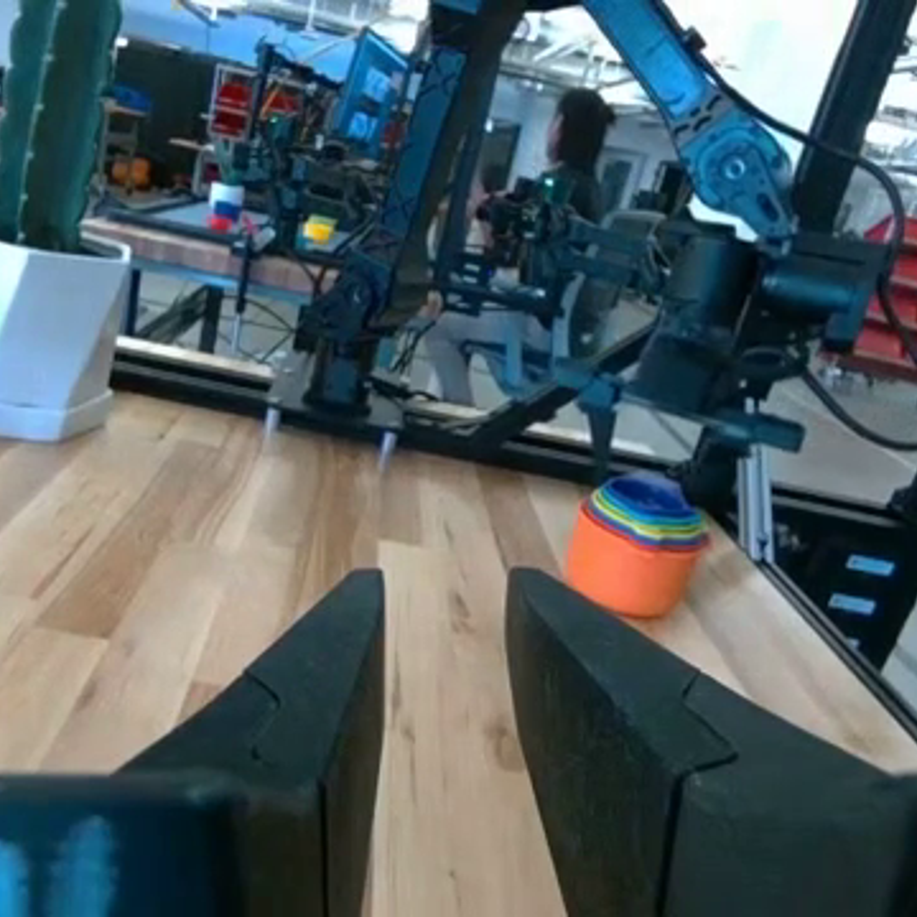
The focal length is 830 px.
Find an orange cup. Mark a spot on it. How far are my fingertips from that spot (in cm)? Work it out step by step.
Where the fingertips would meet: pixel (456, 610), depth ≈ 11.0 cm
Orange cup: pixel (632, 576), depth ≈ 52.9 cm
Ahead = object depth − fingertip depth = 52.9 − 11.0 = 41.9 cm
Right of the fingertips ≈ 15.2 cm
Down from the fingertips ≈ 5.2 cm
Distance = √(ahead² + right² + down²) = √(41.9² + 15.2² + 5.2²) = 44.9 cm
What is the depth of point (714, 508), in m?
0.783
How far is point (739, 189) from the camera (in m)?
0.544
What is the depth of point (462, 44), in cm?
64.2
